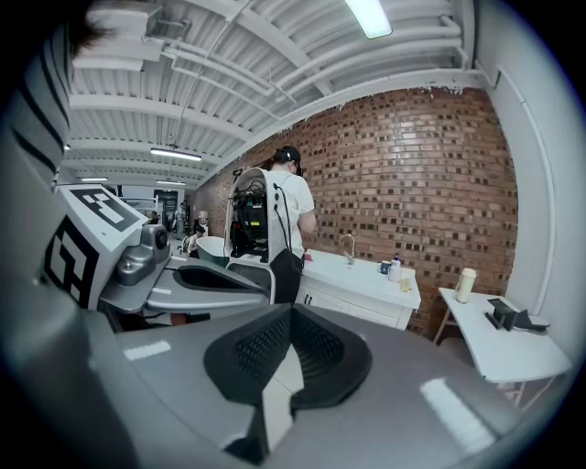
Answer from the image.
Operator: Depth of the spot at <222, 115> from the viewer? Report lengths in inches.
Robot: Depth: 72.3 inches.
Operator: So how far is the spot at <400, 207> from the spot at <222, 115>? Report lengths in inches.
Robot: Somewhere around 116.4 inches.
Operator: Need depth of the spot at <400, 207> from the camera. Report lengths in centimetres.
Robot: It's roughly 89.7 centimetres from the lens.
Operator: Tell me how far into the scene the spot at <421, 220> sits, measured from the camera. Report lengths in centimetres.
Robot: About 79.8 centimetres.
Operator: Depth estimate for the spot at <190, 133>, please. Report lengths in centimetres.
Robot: I'd estimate 217.9 centimetres.
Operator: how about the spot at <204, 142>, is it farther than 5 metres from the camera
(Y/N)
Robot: N
